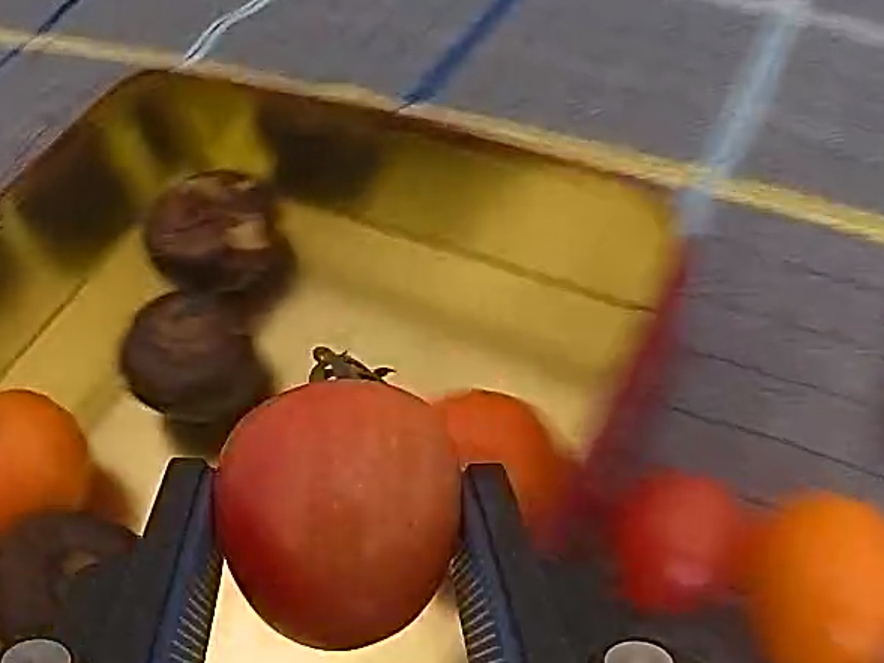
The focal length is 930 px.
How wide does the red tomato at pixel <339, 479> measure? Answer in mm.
29 millimeters
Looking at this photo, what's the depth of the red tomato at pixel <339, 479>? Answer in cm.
10.5 centimeters
